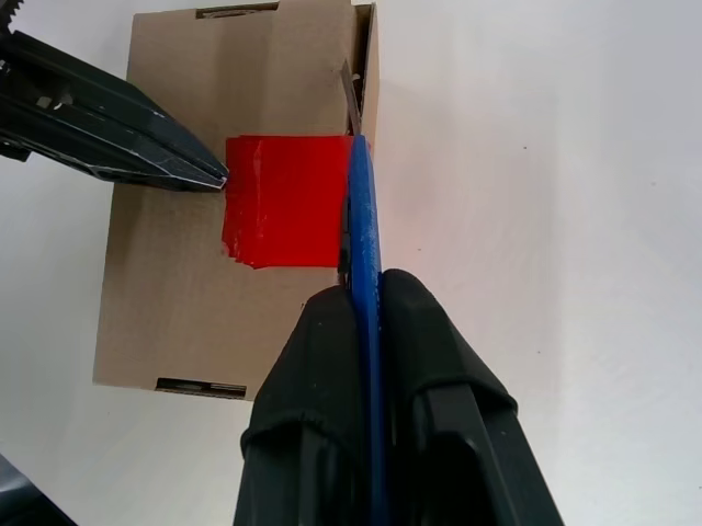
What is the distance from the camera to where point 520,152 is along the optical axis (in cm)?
20.7

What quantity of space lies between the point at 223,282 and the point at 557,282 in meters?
0.149

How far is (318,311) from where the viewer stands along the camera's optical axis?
77 millimetres

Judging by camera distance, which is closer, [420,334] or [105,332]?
[420,334]

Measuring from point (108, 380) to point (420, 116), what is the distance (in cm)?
17.8

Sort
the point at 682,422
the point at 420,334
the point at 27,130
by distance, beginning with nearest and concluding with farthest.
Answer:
1. the point at 420,334
2. the point at 27,130
3. the point at 682,422

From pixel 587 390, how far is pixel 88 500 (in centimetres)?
25.5

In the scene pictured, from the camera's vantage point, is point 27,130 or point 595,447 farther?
point 595,447

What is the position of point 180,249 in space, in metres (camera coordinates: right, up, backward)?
(-0.056, 0.004, -0.147)

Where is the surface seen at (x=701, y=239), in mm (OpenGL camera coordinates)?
(160, 9, -192)

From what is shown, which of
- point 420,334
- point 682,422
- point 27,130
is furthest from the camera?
point 682,422

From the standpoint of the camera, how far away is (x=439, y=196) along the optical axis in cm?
21.0

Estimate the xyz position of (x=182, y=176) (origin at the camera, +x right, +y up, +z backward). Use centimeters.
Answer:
(-5.1, 2.7, -13.7)

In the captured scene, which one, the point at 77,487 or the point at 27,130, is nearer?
the point at 27,130

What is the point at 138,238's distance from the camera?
15.0 cm

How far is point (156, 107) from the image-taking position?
0.135 metres

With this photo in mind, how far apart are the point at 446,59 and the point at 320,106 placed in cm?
10.6

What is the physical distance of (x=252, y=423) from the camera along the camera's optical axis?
6.0 centimetres

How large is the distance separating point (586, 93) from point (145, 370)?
22.6 cm

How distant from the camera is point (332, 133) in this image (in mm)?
143

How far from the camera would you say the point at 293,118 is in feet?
0.480

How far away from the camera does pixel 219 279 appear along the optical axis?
143 millimetres

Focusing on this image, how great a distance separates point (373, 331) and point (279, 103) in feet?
0.337
